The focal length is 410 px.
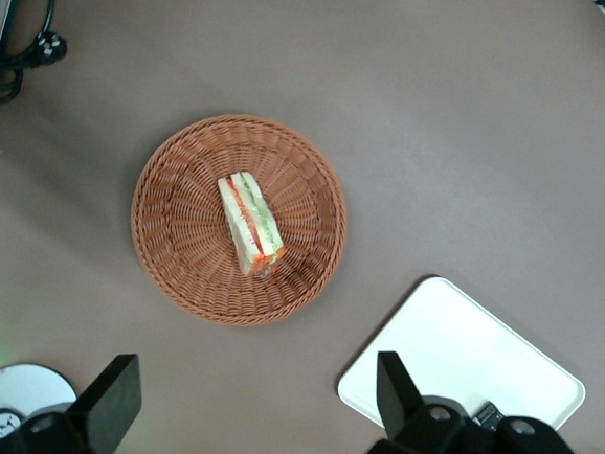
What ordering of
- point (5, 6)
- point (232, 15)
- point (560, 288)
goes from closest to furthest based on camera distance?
point (5, 6) → point (232, 15) → point (560, 288)

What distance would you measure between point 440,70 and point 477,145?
0.410 feet

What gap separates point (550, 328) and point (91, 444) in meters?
0.739

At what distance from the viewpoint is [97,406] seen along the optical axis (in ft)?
0.383

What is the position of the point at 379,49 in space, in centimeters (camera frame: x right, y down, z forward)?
(10.9, -25.1, 57.0)

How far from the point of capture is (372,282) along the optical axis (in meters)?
0.641

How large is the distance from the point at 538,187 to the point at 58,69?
0.722 metres

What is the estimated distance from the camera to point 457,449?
96 mm

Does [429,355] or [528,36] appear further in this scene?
[429,355]

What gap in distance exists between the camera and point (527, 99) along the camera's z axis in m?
0.593

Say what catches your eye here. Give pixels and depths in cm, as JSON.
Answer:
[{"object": "sandwich", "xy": [249, 224], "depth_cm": 50.8}, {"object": "round reddish-brown basket", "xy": [180, 230], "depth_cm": 59.7}, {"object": "cream tray", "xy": [457, 349], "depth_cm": 66.8}]

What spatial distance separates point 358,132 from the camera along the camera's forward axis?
0.592 m

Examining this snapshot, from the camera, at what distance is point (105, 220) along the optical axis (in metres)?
0.603

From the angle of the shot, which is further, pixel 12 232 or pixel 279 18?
pixel 12 232

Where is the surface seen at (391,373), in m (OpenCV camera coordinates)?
(0.028, 0.046, 0.126)

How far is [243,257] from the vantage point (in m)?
0.531

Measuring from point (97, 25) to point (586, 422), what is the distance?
101.0 centimetres

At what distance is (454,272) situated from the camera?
2.110 feet
